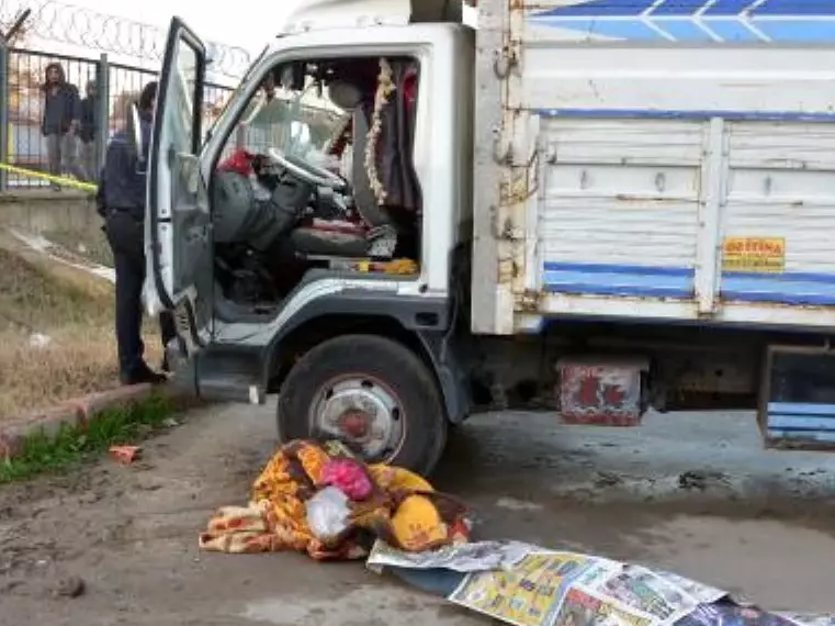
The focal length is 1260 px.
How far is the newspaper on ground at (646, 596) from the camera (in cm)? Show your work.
Edge pixels: (596, 588), (696, 604)
Actual size ≈ 33.2 cm
Apparent size = √((696 − 596)² + (604 − 588)²) = 101 px
Distance from the camera = focal length × actual size / apparent size = 1260 × 33.2 / 101 = 414.2 cm
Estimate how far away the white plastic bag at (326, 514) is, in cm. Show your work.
Edge pixels: (329, 486), (329, 543)
Actual size ≈ 23.4 cm
Apparent size = 543 − 486 = 57 px
Distance from the camera = focal length × actual size / apparent size = 1260 × 23.4 / 57 = 517.3 cm
